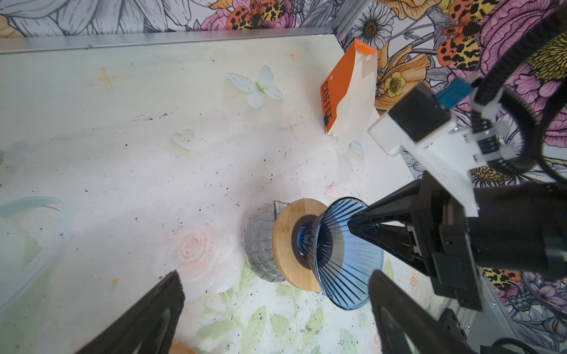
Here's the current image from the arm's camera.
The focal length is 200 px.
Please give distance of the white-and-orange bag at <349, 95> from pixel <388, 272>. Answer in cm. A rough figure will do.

36

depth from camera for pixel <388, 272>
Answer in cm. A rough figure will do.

42

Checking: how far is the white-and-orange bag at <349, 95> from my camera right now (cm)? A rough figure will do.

40

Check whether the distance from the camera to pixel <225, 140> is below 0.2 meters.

no

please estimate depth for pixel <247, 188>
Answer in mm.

343

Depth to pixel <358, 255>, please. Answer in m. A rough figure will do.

0.23

